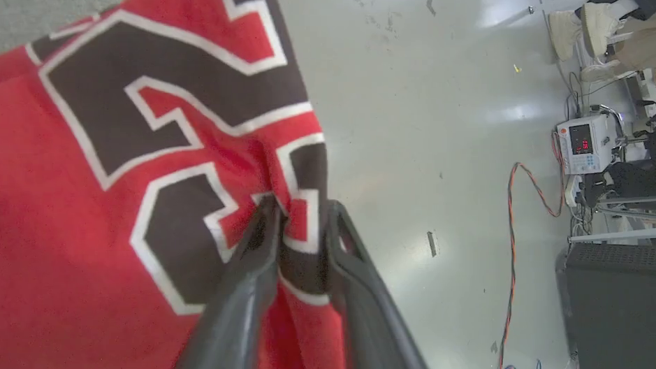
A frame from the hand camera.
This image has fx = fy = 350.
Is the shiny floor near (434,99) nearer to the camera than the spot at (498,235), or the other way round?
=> The shiny floor near (434,99).
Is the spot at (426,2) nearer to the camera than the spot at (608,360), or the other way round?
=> The spot at (426,2).
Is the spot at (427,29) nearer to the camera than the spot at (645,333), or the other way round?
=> The spot at (427,29).
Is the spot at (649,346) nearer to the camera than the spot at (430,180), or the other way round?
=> The spot at (430,180).
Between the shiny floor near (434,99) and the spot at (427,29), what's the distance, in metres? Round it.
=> 0.16 m.
